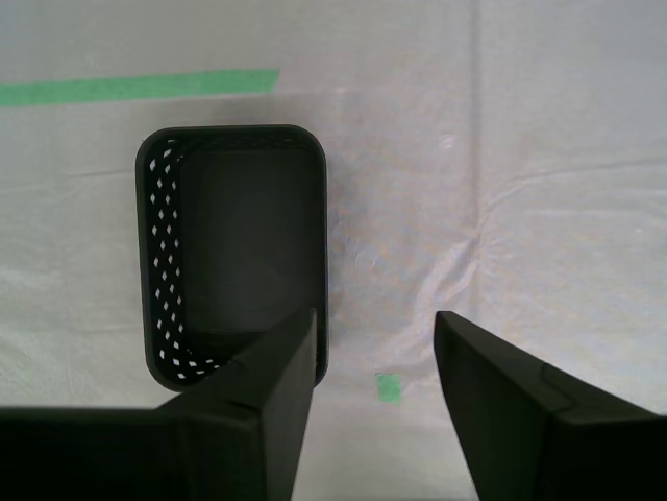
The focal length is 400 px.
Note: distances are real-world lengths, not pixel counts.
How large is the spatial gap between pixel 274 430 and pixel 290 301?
0.923ft

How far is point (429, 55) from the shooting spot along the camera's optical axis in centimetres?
31.9

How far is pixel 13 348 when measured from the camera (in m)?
0.368

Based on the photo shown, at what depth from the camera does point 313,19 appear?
1.055 ft

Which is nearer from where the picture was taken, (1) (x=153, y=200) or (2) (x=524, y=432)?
(2) (x=524, y=432)

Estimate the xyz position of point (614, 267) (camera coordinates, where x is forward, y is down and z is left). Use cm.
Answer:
(33.0, 1.2, -22.5)

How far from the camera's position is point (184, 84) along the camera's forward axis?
333mm

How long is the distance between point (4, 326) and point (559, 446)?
0.461 meters

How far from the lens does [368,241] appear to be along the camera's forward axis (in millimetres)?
338

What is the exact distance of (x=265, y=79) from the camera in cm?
32.9

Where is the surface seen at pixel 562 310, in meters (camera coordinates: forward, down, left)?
(0.337, 0.048, -0.185)

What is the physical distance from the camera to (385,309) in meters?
0.344

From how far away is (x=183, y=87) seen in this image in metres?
0.334

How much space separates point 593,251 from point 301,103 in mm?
268

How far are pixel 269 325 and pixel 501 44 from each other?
296mm

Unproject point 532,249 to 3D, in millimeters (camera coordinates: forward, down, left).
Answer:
(332, -2, -157)

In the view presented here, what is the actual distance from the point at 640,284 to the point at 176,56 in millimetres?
427

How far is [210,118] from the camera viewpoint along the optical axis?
33.5cm

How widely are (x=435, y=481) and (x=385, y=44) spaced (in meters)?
0.375

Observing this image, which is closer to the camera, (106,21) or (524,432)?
(524,432)

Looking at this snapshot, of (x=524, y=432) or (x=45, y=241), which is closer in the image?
(x=524, y=432)
